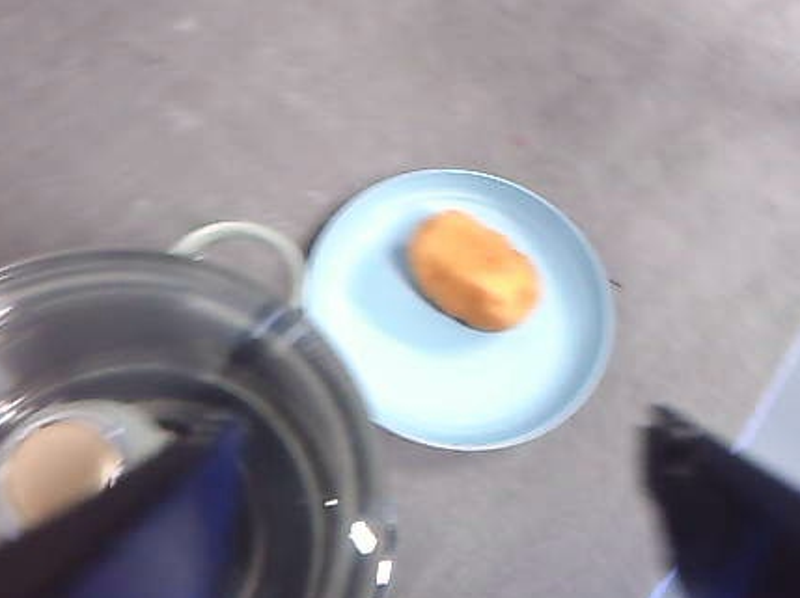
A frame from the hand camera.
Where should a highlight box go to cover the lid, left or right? left
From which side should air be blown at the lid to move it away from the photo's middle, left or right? right
